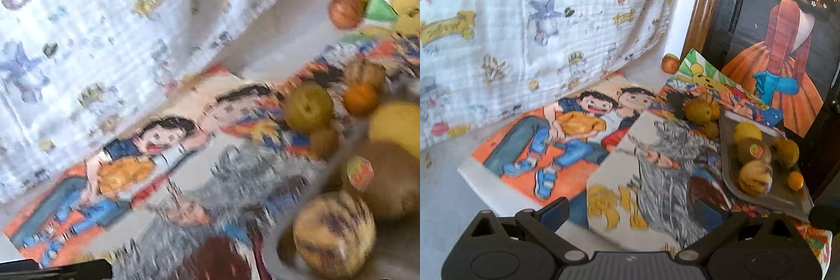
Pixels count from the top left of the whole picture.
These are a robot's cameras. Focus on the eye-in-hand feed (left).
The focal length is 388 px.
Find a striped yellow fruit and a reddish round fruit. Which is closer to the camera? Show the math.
Striped yellow fruit: at (335, 237), depth: about 22.6 cm
Reddish round fruit: at (347, 8), depth: about 59.8 cm
Comparison: 22.6 < 59.8
Closer: striped yellow fruit
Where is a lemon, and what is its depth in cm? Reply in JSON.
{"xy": [404, 131], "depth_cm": 28.6}
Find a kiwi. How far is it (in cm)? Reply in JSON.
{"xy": [389, 186], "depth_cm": 25.1}
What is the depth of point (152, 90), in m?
0.472
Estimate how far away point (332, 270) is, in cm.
23.4
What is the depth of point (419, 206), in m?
0.275
